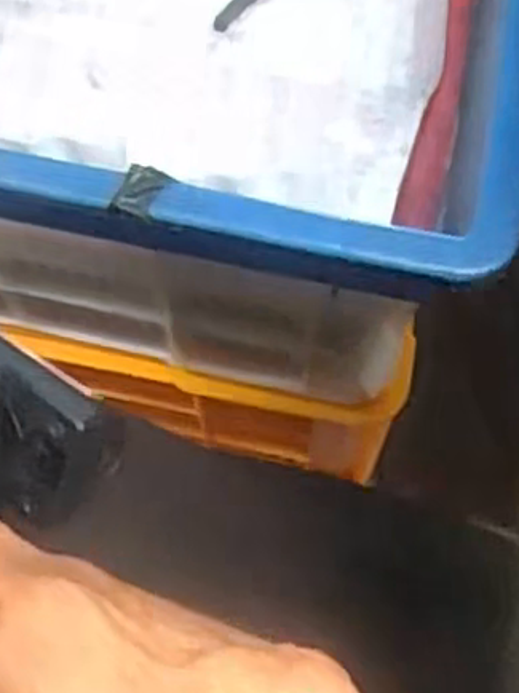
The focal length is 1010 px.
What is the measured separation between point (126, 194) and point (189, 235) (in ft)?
0.09

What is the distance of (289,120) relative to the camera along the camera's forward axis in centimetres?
42.6

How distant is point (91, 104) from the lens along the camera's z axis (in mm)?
436

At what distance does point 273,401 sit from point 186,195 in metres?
0.34

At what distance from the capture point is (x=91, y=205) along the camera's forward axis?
33.9cm

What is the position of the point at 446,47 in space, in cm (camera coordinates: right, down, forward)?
(8.0, -13.0, 43.4)

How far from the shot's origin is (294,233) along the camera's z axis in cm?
33.2

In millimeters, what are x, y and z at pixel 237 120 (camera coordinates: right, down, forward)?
(-10, -97, 429)

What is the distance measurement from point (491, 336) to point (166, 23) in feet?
1.10

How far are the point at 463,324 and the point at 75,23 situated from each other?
1.139 ft

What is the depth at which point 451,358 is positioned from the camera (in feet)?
2.25

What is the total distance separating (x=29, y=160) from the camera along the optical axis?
1.115ft

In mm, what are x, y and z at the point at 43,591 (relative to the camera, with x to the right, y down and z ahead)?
(-42, 46, 199)

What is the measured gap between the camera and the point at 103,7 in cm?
43.6

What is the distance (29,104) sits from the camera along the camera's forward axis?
1.406 feet

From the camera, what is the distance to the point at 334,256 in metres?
0.33
